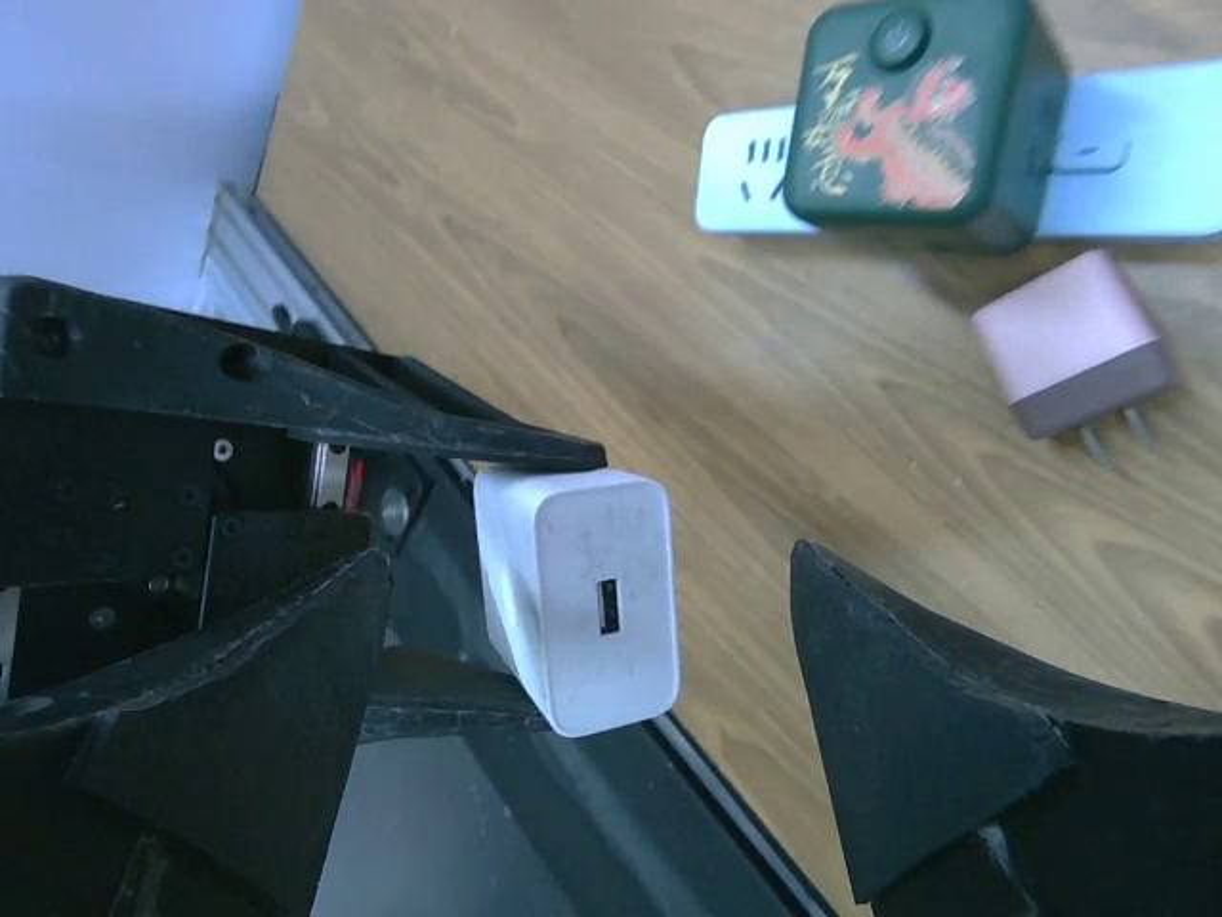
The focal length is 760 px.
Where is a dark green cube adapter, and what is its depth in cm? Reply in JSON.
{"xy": [930, 104], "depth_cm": 18.2}
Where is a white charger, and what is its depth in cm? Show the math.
Position in the image: (575, 545)
Opposite edges: (569, 474), (588, 734)
Apparent size = √((588 − 569)² + (734 − 474)²) = 261 px
Physical size ≈ 5.6 cm
Distance = focal length × physical size ÷ apparent size = 760 × 5.6 ÷ 261 = 16.3 cm
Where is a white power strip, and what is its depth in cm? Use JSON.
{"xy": [1135, 163], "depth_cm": 20.3}
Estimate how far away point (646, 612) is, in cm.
16.3
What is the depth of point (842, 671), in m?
0.115
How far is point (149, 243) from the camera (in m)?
0.652
